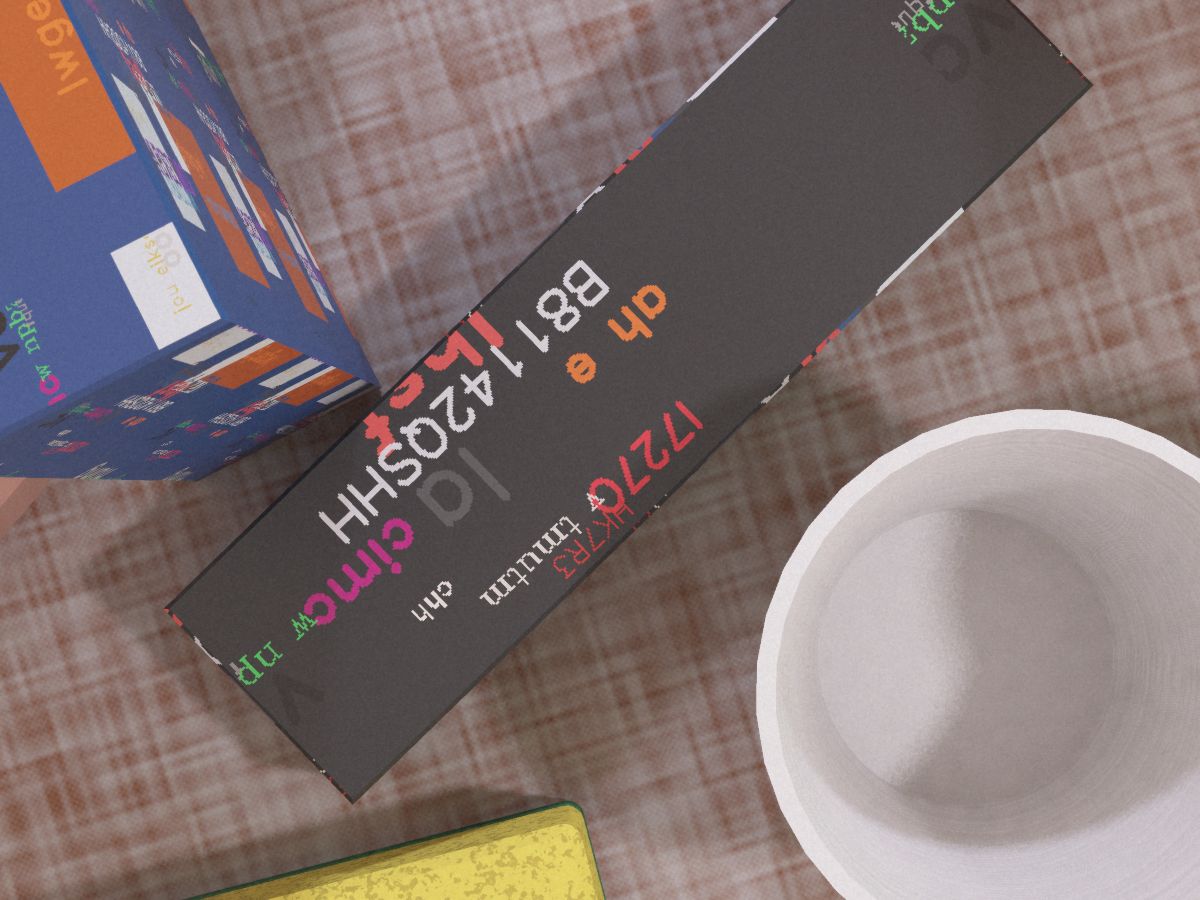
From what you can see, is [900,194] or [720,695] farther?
[720,695]

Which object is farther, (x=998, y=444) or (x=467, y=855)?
(x=467, y=855)

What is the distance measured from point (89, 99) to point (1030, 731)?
24.1 centimetres

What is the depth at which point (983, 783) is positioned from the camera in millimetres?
451

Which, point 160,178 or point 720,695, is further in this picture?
point 720,695

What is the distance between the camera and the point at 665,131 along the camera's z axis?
422 millimetres

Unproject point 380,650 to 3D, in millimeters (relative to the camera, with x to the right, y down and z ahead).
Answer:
(-38, 35, 421)

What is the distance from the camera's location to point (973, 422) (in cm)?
37.2

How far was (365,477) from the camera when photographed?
1.383 feet

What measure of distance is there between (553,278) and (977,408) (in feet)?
0.29

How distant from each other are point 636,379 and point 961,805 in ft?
0.34

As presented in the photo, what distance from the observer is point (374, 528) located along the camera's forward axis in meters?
0.42

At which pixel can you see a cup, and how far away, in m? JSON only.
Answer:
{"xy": [995, 668], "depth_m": 0.451}

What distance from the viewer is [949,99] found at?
1.384ft

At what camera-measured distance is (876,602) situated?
0.45 m

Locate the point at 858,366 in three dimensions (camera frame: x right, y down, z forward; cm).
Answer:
(4.9, -1.6, 45.6)

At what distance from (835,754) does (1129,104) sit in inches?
5.32

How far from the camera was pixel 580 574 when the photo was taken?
1.381 feet
